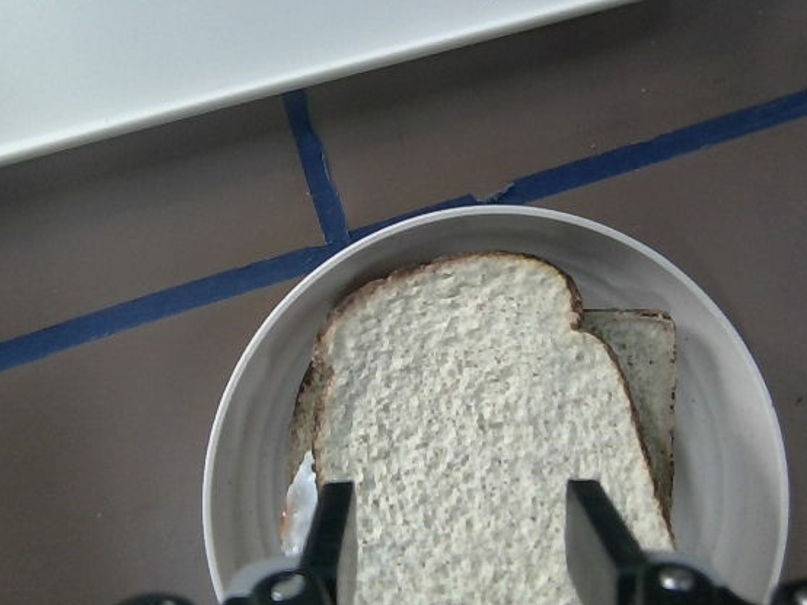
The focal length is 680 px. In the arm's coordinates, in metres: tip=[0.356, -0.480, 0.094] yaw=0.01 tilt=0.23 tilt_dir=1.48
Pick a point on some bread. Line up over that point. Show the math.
Bread: pixel (479, 419)
Spot straight below the gripper: (445, 481)
Error right in the image ≈ 0.011 m
Error up in the image ≈ 0.018 m
Image right, in the arm's axes = (cos(yaw), sin(yaw)) = (cos(0.01), sin(0.01)) = (1.000, 0.010)
Image up, in the arm's axes = (-sin(yaw), cos(yaw)) = (-0.010, 1.000)
Move = error right · image right + error up · image up = 0.011 · (1.000, 0.010) + 0.018 · (-0.010, 1.000) = (0.011, 0.018) m
New position = tip + move = (0.356, -0.480) + (0.011, 0.018) = (0.367, -0.462) m
Distance to move = √(0.011² + 0.018²) = 0.021 m
Already lined up (within 0.02 m)? 0.021 ≥ 0.02, so no
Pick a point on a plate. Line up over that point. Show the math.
Plate: pixel (255, 436)
Spot straight below the gripper: (445, 481)
Error right in the image ≈ -0.064 m
Error up in the image ≈ 0.011 m
Image right, in the arm's axes = (cos(yaw), sin(yaw)) = (cos(0.01), sin(0.01)) = (1.000, 0.010)
Image up, in the arm's axes = (-sin(yaw), cos(yaw)) = (-0.010, 1.000)
Move = error right · image right + error up · image up = -0.064 · (1.000, 0.010) + 0.011 · (-0.010, 1.000) = (-0.064, 0.010) m
New position = tip + move = (0.356, -0.480) + (-0.064, 0.010) = (0.292, -0.470) m
Distance to move = √((-0.064)² + 0.010²) = 0.065 m
Already lined up (within 0.02 m)? 0.065 ≥ 0.02, so no
